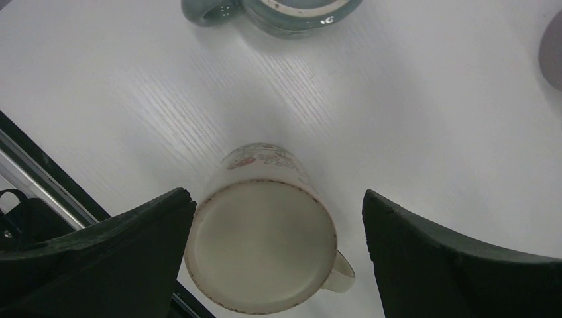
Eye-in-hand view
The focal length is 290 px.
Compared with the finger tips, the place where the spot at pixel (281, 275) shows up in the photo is lower.
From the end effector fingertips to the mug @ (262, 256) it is 6.1 cm.
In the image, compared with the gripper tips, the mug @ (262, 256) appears lower.
